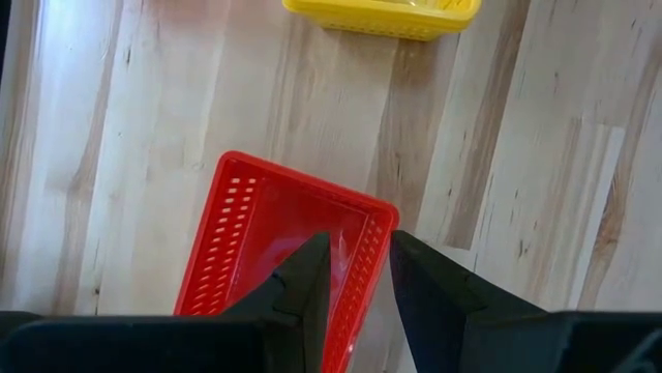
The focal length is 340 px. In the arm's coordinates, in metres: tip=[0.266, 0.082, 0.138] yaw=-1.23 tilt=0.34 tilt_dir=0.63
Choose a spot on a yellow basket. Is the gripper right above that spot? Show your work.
Yellow basket: at (380, 17)
Spot straight below the gripper: (366, 212)
Error right in the image ≈ 0.009 m
Error up in the image ≈ 0.123 m
Image right, in the arm's axes = (cos(yaw), sin(yaw)) = (cos(-1.23), sin(-1.23)) = (0.334, -0.942)
Image up, in the arm's axes = (-sin(yaw), cos(yaw)) = (0.942, 0.334)
Move = error right * image right + error up * image up = 0.009 * (0.334, -0.942) + 0.123 * (0.942, 0.334) = (0.119, 0.033) m
New position = tip + move = (0.266, 0.082) + (0.119, 0.033) = (0.385, 0.115) m
Length of the move = sqrt(0.119^2 + 0.033^2) = 0.123 m
Lined up (within 0.02 m)? 0.123 >= 0.02, so no
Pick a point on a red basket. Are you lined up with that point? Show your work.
Red basket: at (272, 205)
Spot straight below the gripper: (366, 212)
Error right in the image ≈ -0.073 m
Error up in the image ≈ 0.004 m
Image right, in the arm's axes = (cos(yaw), sin(yaw)) = (cos(-1.23), sin(-1.23)) = (0.334, -0.942)
Image up, in the arm's axes = (-sin(yaw), cos(yaw)) = (0.942, 0.334)
Move = error right * image right + error up * image up = -0.073 * (0.334, -0.942) + 0.004 * (0.942, 0.334) = (-0.021, 0.070) m
New position = tip + move = (0.266, 0.082) + (-0.021, 0.070) = (0.245, 0.152) m
Length of the move = sqrt((-0.021)^2 + 0.070^2) = 0.073 m
Lined up (within 0.02 m)? 0.073 >= 0.02, so no
